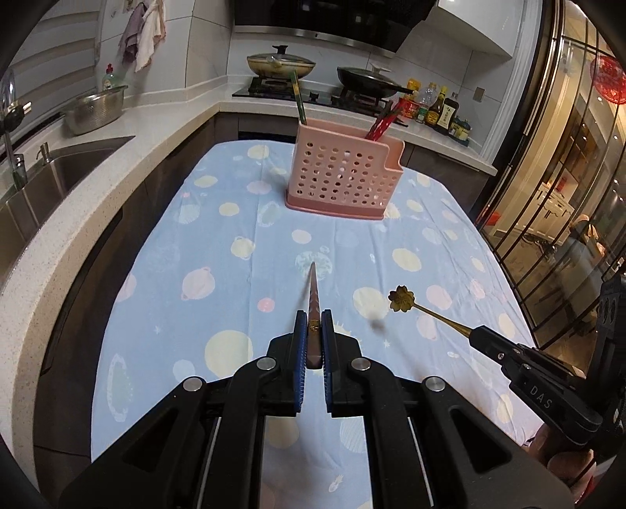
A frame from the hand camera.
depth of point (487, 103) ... 88.4 cm
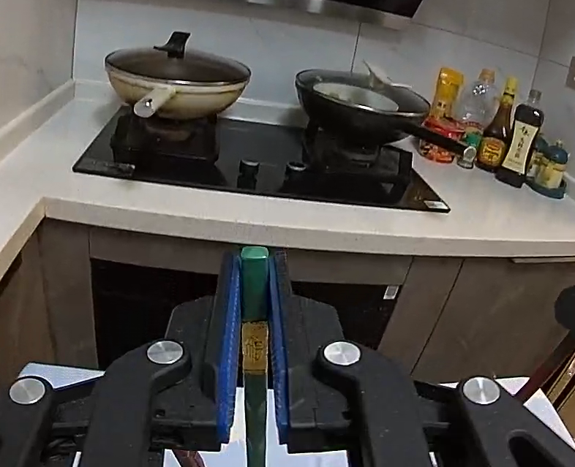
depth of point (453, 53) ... 121.5 cm
